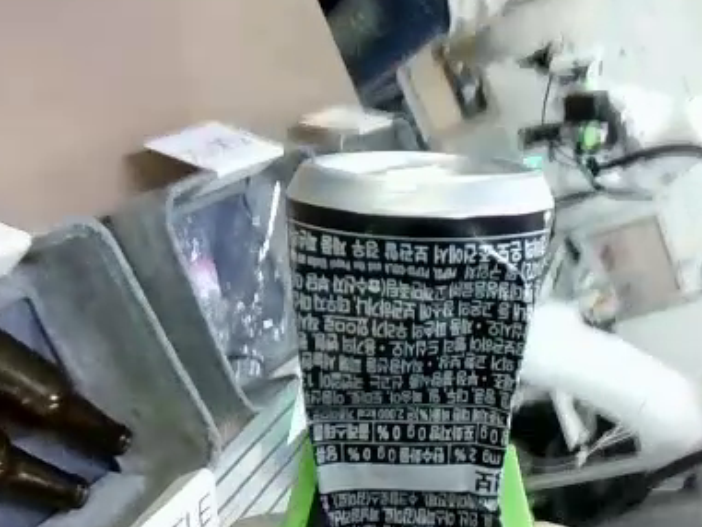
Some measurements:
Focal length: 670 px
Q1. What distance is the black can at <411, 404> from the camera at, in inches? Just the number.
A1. 4.4

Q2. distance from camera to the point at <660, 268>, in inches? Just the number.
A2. 111.3

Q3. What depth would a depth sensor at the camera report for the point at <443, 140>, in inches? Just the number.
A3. 81.7

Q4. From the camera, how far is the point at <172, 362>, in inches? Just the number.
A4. 19.7

